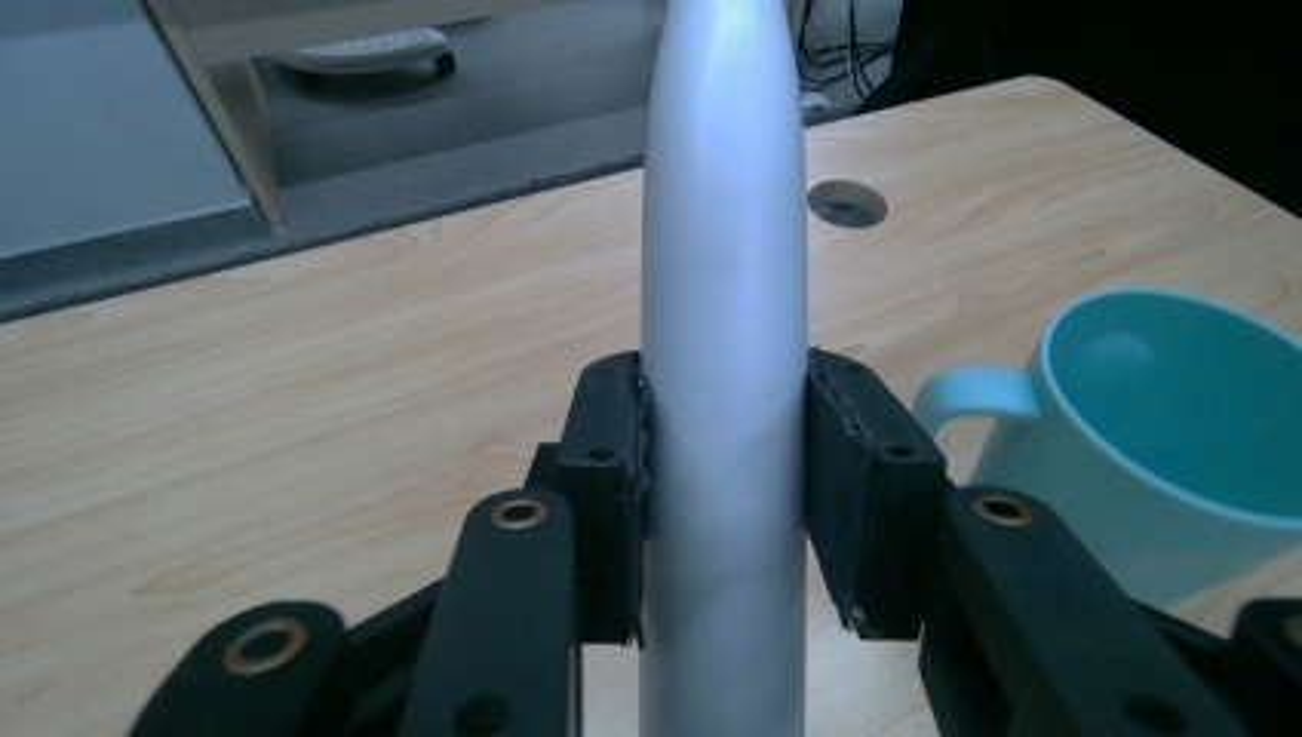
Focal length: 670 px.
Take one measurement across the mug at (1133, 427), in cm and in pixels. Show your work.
Actual size ~ 9.1 cm
Opposite edges: (1069, 307), (1215, 581)
Size in pixels = sqrt((1215 - 1069)**2 + (581 - 307)**2) = 310 px
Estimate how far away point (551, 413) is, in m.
0.31
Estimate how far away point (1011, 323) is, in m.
0.35
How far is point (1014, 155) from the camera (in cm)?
44.7
